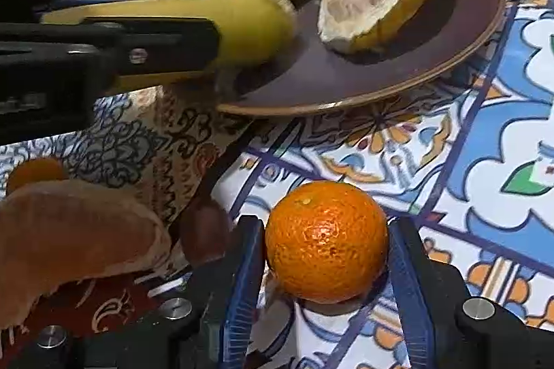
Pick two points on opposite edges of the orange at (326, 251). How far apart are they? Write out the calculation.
Physical size ≈ 3.4 cm
Edge pixels: (326, 181), (326, 303)
Size in pixels = 303 - 181 = 122 px
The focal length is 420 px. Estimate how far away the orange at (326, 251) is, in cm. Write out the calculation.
Depth = focal length · physical size / size in pixels = 420 · 3.4 / 122 = 11.7 cm
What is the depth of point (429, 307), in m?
0.08
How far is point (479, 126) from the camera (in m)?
0.16
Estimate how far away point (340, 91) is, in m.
0.17
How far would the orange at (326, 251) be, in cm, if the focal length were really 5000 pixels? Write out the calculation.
Depth = focal length · physical size / size in pixels = 5000 · 3.4 / 122 = 139.3 cm
